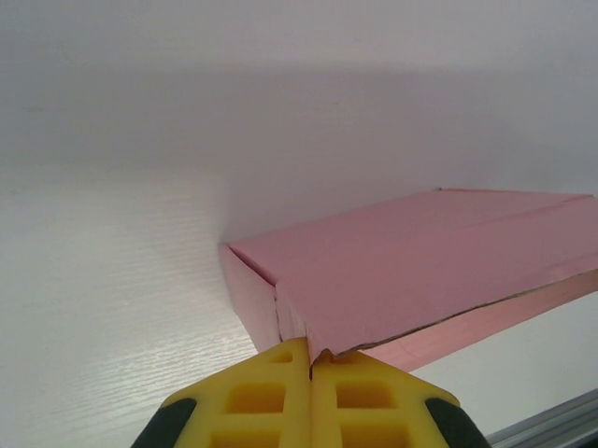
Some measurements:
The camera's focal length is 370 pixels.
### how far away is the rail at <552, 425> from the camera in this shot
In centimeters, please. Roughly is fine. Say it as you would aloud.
Thirty centimetres

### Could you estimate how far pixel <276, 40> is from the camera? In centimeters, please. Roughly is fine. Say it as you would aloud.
Twenty centimetres

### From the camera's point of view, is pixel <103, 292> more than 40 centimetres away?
No

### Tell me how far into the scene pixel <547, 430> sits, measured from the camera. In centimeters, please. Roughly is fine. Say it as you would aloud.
Thirty centimetres

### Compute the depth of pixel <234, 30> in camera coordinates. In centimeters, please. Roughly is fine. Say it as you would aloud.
Nineteen centimetres

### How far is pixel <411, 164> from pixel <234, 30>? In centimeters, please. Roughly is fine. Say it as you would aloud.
Thirteen centimetres

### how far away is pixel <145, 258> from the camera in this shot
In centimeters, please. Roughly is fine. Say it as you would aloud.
Eighteen centimetres

